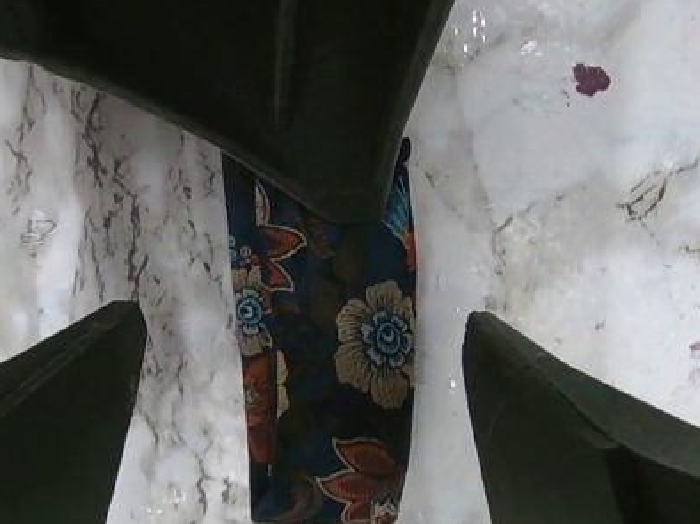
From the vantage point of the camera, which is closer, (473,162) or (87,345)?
(87,345)

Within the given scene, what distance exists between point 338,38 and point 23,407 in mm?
73

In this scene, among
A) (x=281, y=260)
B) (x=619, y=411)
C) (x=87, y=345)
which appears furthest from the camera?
(x=281, y=260)

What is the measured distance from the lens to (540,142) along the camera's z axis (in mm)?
172

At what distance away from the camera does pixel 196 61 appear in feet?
0.369

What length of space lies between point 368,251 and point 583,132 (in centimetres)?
6.3

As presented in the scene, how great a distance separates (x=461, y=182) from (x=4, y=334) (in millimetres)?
123

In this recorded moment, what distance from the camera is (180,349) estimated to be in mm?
179

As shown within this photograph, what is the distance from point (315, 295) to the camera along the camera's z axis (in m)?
0.160

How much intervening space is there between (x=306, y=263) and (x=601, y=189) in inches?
3.03

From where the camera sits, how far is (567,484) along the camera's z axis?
74mm

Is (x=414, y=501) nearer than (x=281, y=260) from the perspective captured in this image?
No

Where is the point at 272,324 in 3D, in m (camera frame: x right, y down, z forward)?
(-0.018, 0.014, 0.163)

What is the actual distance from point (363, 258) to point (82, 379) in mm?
71

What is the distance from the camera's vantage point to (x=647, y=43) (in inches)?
6.64

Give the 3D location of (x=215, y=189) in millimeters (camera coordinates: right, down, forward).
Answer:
(-33, -18, 171)

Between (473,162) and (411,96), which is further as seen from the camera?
(473,162)

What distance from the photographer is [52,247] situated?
0.563 feet

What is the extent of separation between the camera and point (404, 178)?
161mm

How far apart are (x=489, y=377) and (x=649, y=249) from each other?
87 millimetres

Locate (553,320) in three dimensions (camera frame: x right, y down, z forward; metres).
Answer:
(0.052, 0.015, 0.182)

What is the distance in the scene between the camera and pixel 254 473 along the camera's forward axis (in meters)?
0.169

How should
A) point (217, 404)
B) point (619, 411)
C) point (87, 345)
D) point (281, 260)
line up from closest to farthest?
1. point (619, 411)
2. point (87, 345)
3. point (281, 260)
4. point (217, 404)
